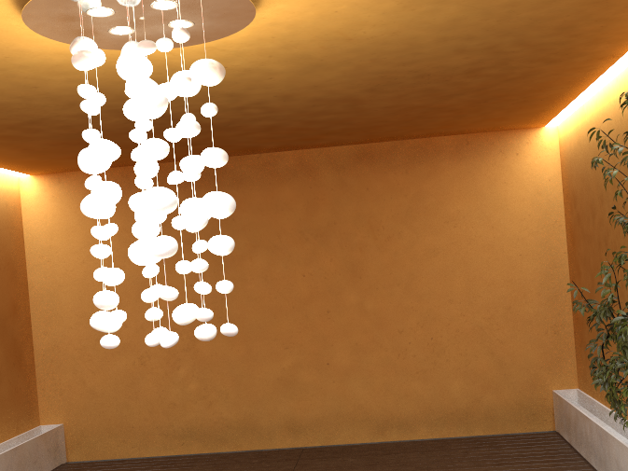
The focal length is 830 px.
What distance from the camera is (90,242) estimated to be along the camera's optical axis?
8569 mm

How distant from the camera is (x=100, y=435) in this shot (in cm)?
848

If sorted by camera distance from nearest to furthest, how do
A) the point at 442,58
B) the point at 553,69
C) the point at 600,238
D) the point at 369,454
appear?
the point at 442,58
the point at 553,69
the point at 600,238
the point at 369,454

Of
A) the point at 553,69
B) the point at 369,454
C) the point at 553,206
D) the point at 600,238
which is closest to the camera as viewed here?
the point at 553,69

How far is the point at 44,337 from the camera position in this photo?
8.58 meters

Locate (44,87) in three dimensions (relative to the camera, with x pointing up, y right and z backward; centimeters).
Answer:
(89, -162, -506)

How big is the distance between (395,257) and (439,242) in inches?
18.6

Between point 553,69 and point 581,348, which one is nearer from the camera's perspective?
point 553,69

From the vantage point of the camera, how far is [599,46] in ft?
16.9

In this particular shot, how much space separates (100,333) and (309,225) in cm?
244

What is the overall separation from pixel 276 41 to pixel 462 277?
4330 mm

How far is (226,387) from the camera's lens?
8388mm

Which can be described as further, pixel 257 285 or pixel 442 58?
pixel 257 285

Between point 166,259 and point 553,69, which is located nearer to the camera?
point 553,69

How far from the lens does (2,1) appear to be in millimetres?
3564

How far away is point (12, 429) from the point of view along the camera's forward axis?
793 cm

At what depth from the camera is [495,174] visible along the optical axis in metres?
8.22

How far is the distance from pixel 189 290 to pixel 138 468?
1830 mm

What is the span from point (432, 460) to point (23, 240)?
4.71 meters

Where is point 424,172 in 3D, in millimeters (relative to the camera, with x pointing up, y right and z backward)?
(629, 1098, -8287)

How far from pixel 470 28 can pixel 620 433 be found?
147 inches

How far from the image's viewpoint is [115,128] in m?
6.51

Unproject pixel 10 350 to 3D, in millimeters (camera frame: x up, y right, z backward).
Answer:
(-1124, -2967, -8071)
